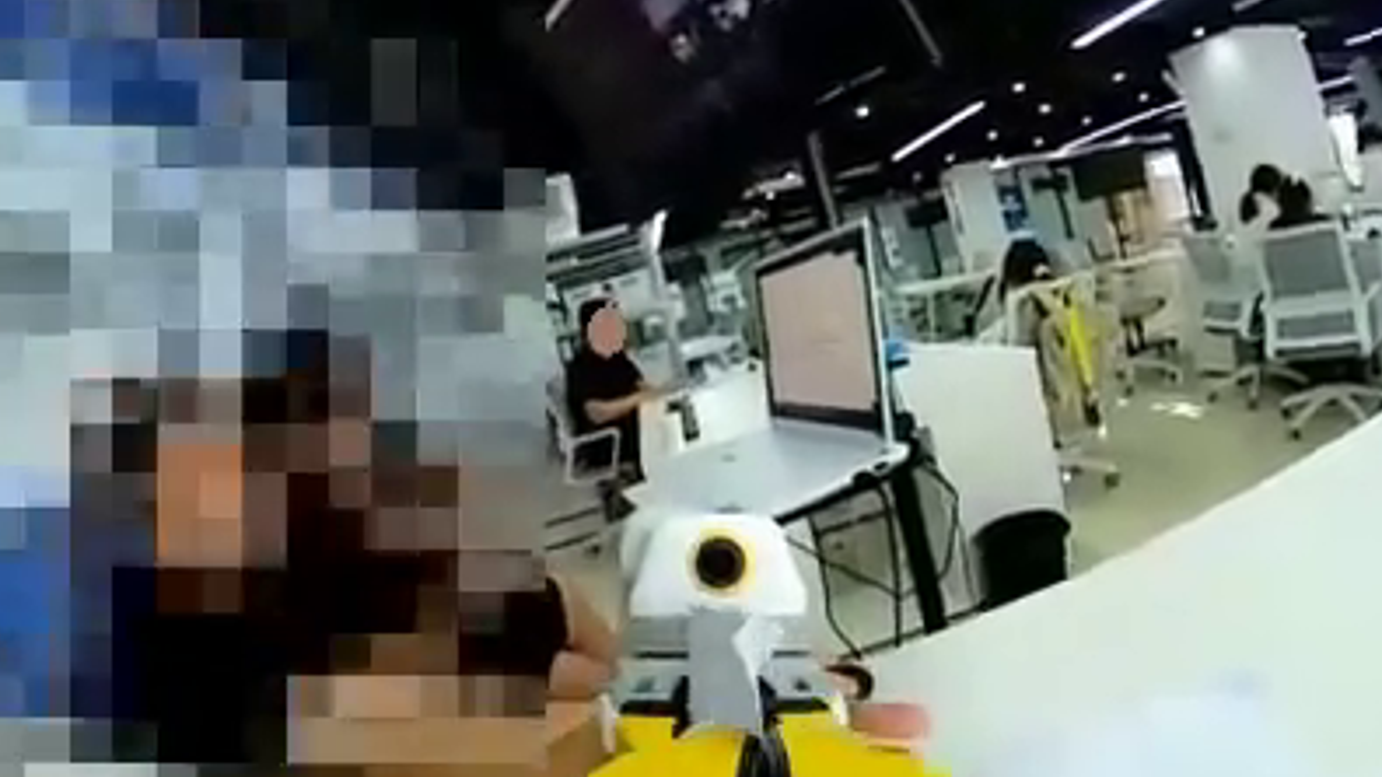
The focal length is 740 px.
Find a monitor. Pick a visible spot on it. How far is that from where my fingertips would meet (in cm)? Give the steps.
Where the fingertips would meet: at (820, 697), depth ≈ 12.8 cm
Monitor: at (813, 292), depth ≈ 88.4 cm
Forward = object depth - fingertip depth = 88.4 - 12.8 = 75.6 cm
Right of the fingertips ≈ 5.4 cm
Down from the fingertips ≈ -18.2 cm
Straight-line distance = √(forward² + right² + down²) = √(75.6² + 5.4² + (-18.2)²) = 77.9 cm
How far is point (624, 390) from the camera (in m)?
3.506
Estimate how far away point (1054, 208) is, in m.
4.824
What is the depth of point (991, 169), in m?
4.832
